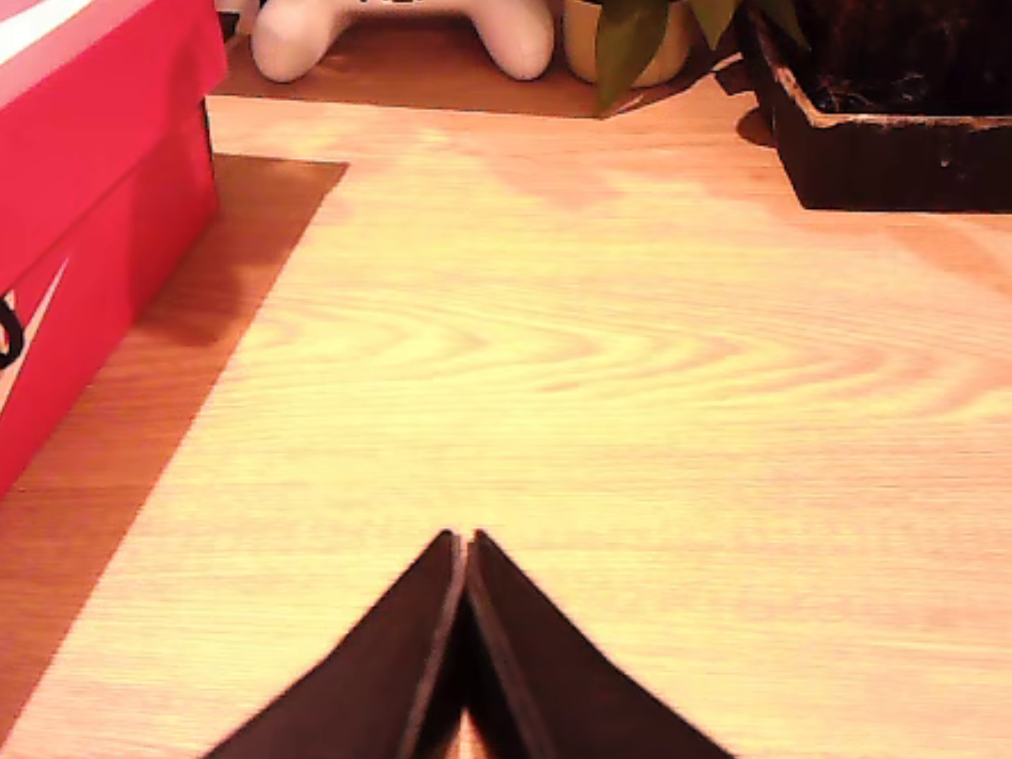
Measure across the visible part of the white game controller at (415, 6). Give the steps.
Physical span ≈ 14.7 cm
Edge pixels: (262, 8), (545, 5)
Span in the image = √((545 - 262)² + (8 - 5)²) = 283 px
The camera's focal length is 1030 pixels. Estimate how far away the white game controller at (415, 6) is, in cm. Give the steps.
Depth = focal length · physical span / span in the image = 1030 · 14.7 / 283 = 53.5 cm
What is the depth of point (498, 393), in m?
0.34
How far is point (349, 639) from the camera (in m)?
0.10
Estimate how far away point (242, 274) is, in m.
0.40
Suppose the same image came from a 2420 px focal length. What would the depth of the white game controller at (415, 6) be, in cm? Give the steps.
Depth = focal length · physical span / span in the image = 2420 · 14.7 / 283 = 125.7 cm
